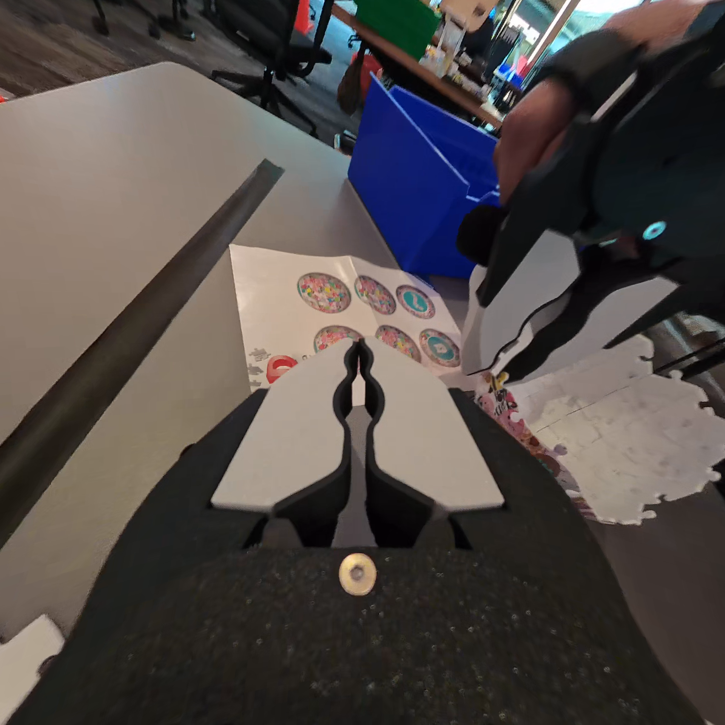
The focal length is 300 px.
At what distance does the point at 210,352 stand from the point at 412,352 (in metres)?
0.15

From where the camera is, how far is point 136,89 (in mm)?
307

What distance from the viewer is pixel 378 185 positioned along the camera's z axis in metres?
0.34

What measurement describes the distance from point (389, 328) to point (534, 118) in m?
0.16

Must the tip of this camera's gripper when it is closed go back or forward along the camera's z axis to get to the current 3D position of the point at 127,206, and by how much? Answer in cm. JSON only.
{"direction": "forward", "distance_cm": 7.3}

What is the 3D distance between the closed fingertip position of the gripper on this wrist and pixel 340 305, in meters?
0.12

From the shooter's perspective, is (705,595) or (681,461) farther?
(705,595)

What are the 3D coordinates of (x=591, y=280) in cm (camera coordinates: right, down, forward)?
(10.6, -3.8, 14.1)

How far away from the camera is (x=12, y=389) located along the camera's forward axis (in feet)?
0.43

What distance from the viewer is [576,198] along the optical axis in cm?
11.1

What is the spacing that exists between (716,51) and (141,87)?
0.44 metres

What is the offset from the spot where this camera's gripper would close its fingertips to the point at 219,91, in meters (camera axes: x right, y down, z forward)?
(-0.180, -0.333, 0.242)

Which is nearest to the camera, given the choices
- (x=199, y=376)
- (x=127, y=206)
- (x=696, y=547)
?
(x=199, y=376)

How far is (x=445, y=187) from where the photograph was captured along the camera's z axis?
260 millimetres

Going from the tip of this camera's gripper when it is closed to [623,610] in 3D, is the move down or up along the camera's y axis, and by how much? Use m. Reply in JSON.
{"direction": "down", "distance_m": 0.049}

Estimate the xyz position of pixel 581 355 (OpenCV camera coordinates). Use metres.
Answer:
(0.114, -0.004, 0.158)

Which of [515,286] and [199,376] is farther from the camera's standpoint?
[199,376]

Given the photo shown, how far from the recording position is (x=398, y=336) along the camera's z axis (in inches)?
10.28

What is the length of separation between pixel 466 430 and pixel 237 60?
3.37 meters

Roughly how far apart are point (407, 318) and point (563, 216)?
0.563 feet

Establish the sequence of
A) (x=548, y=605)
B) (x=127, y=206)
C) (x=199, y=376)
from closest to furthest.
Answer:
(x=548, y=605), (x=199, y=376), (x=127, y=206)

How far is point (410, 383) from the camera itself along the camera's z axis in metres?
0.10

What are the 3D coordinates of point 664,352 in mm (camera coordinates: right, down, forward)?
(2759, -88, 2784)

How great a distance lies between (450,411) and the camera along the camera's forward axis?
8.6 centimetres

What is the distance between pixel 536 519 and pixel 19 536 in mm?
168

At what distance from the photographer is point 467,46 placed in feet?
7.83

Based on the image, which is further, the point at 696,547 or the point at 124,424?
the point at 696,547
